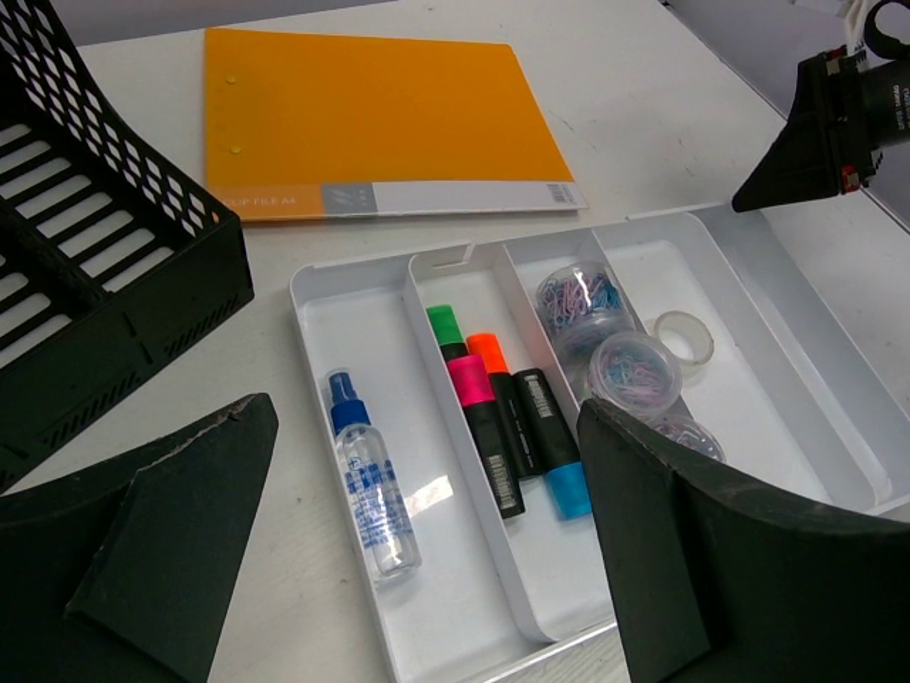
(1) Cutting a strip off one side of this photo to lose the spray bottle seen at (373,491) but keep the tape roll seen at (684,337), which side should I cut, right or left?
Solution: left
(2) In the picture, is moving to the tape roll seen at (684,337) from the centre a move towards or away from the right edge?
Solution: towards
